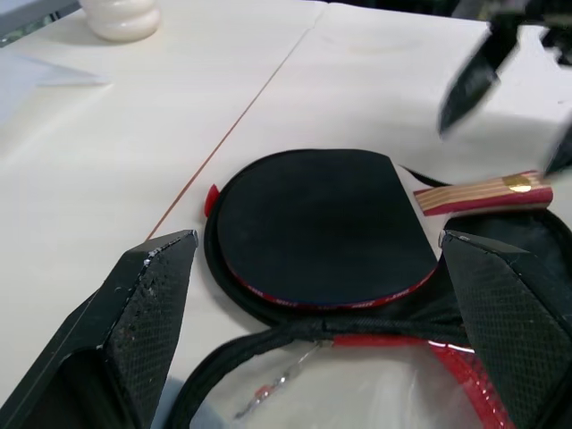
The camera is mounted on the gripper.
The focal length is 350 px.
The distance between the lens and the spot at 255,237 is 25.8 cm.
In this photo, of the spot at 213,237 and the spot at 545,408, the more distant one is the spot at 213,237.
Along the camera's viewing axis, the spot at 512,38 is 22.1 cm out.
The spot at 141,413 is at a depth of 6.7 cm.
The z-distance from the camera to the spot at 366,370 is 20.3 cm.
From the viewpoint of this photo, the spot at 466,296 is 8.9 cm away.
